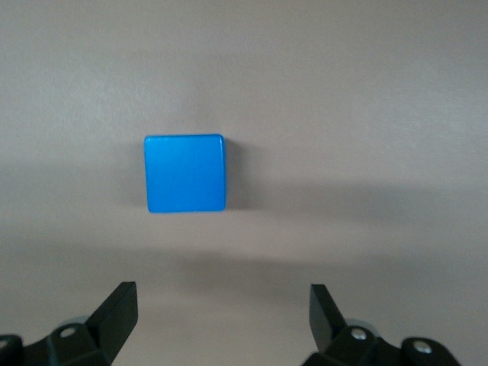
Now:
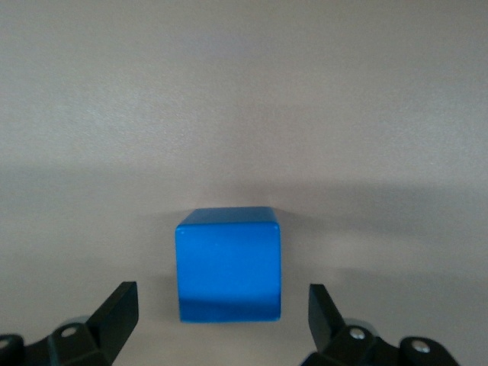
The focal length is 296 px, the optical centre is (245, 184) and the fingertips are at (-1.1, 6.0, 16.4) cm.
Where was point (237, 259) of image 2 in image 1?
[191, 163]
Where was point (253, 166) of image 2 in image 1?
[210, 103]
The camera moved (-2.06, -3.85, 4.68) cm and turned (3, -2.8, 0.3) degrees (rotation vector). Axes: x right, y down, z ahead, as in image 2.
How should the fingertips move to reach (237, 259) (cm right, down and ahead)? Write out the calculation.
Match in image 1: (191, 163)
Lens distortion: small
Corrected for the turn = (191, 163) rotated by (-3, 2.8, -0.3) degrees = (206, 179)
Disparity in y = 179 - 259 = -80 px
Pixels from centre = 179 - 184 = -5 px
Depth = (focal length * move down - pixels from centre * move ahead) / disparity = (296 * (-3.85) - (-5) * 4.68) / (-80) = (-1139.6 - (-23.4)) / (-80) = -1116.2 / (-80) = 14.0 cm
Right of the camera = (x - centre x) * depth / focal length = (237 - 245) * 14.0 / 296 = -0.4 cm
Down from the camera = (y - centre y) * depth / focal length = (259 - 184) * 14.0 / 296 = 3.5 cm
Offset = (right, down, depth) - fingertips = (-0.4, 3.5, 14.0) - (-1.1, 6.0, 16.4) = (0.7, -2.5, -2.4) cm
Between the fingers? no
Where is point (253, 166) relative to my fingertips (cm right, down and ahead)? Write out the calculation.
Match in image 1: (210, 103)
Lens distortion: small
Corrected for the turn = (210, 103) rotated by (-3, 2.8, -0.3) degrees = (225, 120)
Disparity in y = 120 - 166 = -46 px
Pixels from centre = 120 - 184 = -64 px
Depth = (focal length * move down - pixels from centre * move ahead) / disparity = (296 * (-3.85) - (-64) * 4.68) / (-46) = (-1139.6 - (-299.52)) / (-46) = -840.08 / (-46) = 18.3 cm
Right of the camera = (x - centre x) * depth / focal length = (253 - 245) * 18.3 / 296 = 0.5 cm
Down from the camera = (y - centre y) * depth / focal length = (166 - 184) * 18.3 / 296 = -1.1 cm
Offset = (right, down, depth) - fingertips = (0.5, -1.1, 18.3) - (-1.1, 6.0, 16.4) = (1.6, -7.1, 1.9) cm
Between the fingers? no
